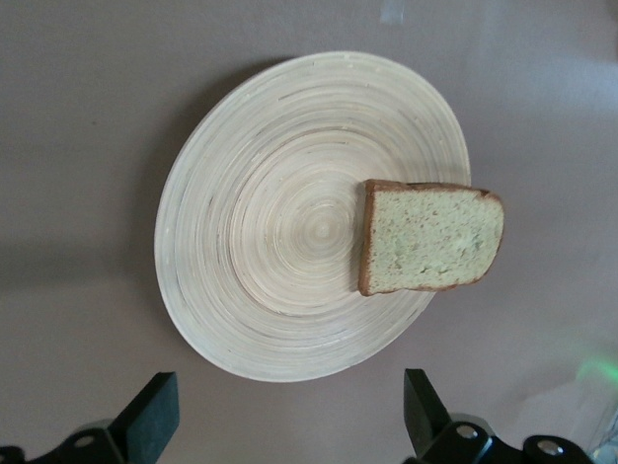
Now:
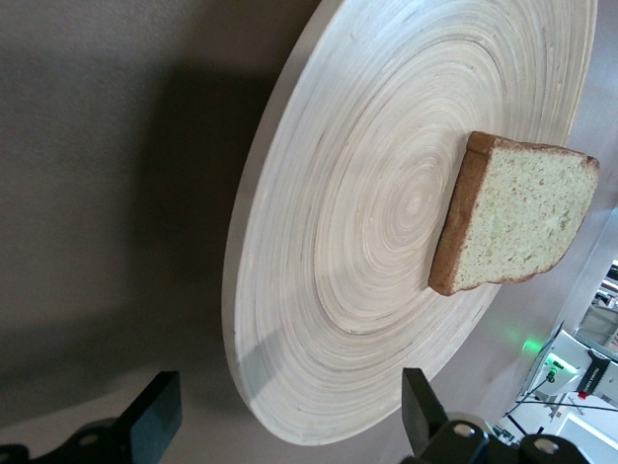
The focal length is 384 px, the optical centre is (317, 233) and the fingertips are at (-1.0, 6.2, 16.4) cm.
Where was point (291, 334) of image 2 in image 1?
[218, 304]
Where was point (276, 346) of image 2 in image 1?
[204, 308]
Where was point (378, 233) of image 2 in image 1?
[291, 249]
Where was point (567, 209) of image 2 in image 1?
[475, 233]
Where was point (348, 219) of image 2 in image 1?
[258, 240]
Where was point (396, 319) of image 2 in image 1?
[328, 310]
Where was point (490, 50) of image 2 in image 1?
[355, 130]
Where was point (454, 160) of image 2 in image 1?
[356, 200]
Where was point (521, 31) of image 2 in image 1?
[378, 115]
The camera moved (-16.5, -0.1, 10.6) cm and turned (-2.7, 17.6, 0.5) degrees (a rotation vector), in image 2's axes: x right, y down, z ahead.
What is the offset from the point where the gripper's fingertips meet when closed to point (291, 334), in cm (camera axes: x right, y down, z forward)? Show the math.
In image 1: (218, 304)
Lens distortion: small
With the camera's turn undone = (218, 304) rotated by (2.7, -17.6, -0.5) degrees = (79, 295)
Shift in x = 79 - 291 = -212 px
Pixels from centre = 79 - 317 = -238 px
Depth = (focal length * move right - pixels from centre * move ahead) / shift = (384 * (-16.5) - (-238) * 10.6) / (-212) = (-6336 - (-2522.8)) / (-212) = -3813.2 / (-212) = 18.0 cm
Right of the camera = (x - centre x) * depth / focal length = (291 - 317) * 18.0 / 384 = -1.2 cm
Down from the camera = (y - centre y) * depth / focal length = (334 - 233) * 18.0 / 384 = 4.7 cm
Offset = (right, down, depth) - fingertips = (-1.2, 4.7, 18.0) - (-1.0, 6.2, 16.4) = (-0.2, -1.5, 1.6) cm
Between the fingers? no
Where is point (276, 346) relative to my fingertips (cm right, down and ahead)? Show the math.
In image 1: (204, 308)
Lens distortion: small
With the camera's turn undone = (204, 308) rotated by (2.7, -17.6, -0.5) degrees = (61, 301)
Shift in x = 61 - 276 = -215 px
Pixels from centre = 61 - 317 = -256 px
Depth = (focal length * move right - pixels from centre * move ahead) / shift = (384 * (-16.5) - (-256) * 10.6) / (-215) = (-6336 - (-2713.6)) / (-215) = -3622.4 / (-215) = 16.8 cm
Right of the camera = (x - centre x) * depth / focal length = (276 - 317) * 16.8 / 384 = -1.8 cm
Down from the camera = (y - centre y) * depth / focal length = (346 - 233) * 16.8 / 384 = 4.9 cm
Offset = (right, down, depth) - fingertips = (-1.8, 4.9, 16.8) - (-1.0, 6.2, 16.4) = (-0.8, -1.3, 0.4) cm
Between the fingers? maybe
